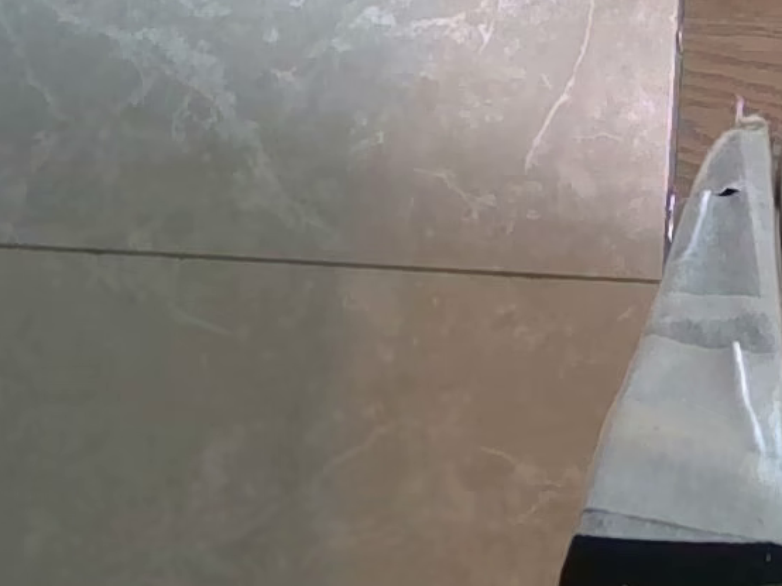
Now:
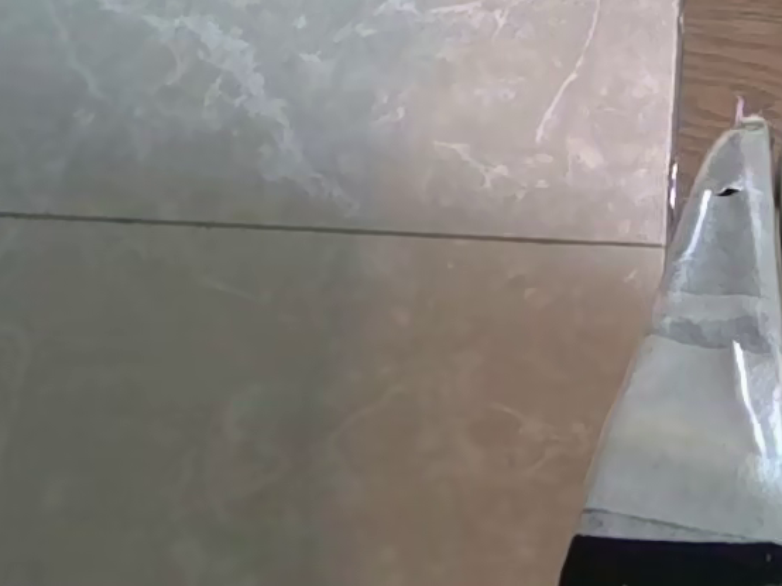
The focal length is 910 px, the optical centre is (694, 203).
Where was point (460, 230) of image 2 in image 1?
[447, 264]
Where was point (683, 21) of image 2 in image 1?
[682, 36]
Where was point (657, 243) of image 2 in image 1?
[653, 278]
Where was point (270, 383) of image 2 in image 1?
[251, 424]
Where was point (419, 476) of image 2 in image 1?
[408, 522]
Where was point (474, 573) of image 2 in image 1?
out of view
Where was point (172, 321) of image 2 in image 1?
[147, 358]
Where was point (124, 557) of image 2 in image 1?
out of view
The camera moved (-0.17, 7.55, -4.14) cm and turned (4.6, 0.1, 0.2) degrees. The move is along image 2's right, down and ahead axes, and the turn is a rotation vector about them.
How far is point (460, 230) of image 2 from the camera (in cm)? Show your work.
Same point in image 1: (447, 264)
Lens distortion: small
With the camera's turn undone = (447, 264) rotated by (-4.6, -0.1, -0.2) degrees = (443, 339)
Parallax in y = 339 − 230 = 109 px
Pixels from centre = 339 − 203 = 136 px
Depth = (focal length × move down − pixels from centre × move ahead) ÷ parallax = (910 × 7.55 − 136 × (-4.14)) ÷ 109 = (6870.5 − (-563.04)) ÷ 109 = 7433.54 ÷ 109 = 68.2 cm
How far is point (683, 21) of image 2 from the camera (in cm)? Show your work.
Same point in image 1: (682, 36)
Lens distortion: small
With the camera's turn undone = (682, 36) rotated by (-4.6, -0.1, -0.2) degrees = (680, 111)
Parallax in y = 111 − 21 = 90 px
Pixels from centre = 111 − 203 = -92 px
Depth = (focal length × move down − pixels from centre × move ahead) ÷ parallax = (910 × 7.55 − (-92) × (-4.14)) ÷ 90 = (6870.5 − 380.88) ÷ 90 = 6489.62 ÷ 90 = 72.1 cm
